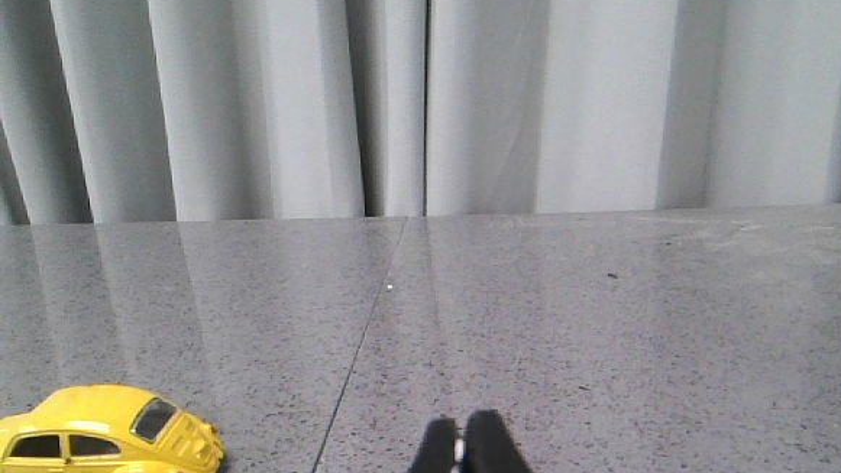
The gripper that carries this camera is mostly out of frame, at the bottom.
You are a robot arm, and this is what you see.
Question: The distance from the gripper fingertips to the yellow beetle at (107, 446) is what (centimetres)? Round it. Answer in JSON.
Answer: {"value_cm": 21}

